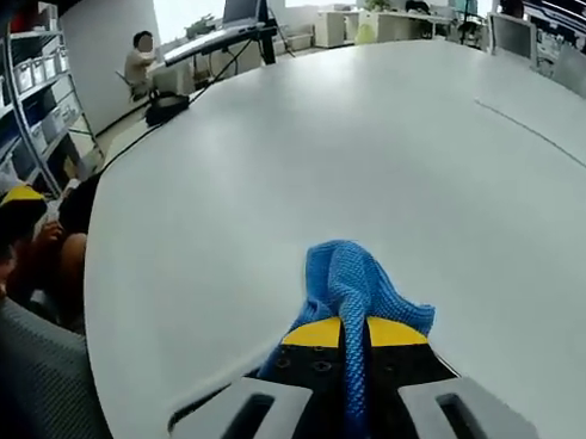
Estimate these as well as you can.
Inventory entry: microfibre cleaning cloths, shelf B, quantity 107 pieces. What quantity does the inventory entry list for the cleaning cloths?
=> The entry lists 107 pieces.
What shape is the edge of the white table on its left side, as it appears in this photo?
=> It looks curved, bowing outward like an arc.
In this picture, how far from the camera is the cloth at <351, 292>?
=> I'd estimate 4.4 inches.
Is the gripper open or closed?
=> The gripper is closed, pinching the fabric between its fingers.
Does the camera see the spot at <548, 173> from a shorter distance than the spot at <227, 118>? Yes or no?
=> yes
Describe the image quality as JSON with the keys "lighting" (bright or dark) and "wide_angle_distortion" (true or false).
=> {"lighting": "bright", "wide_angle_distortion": true}
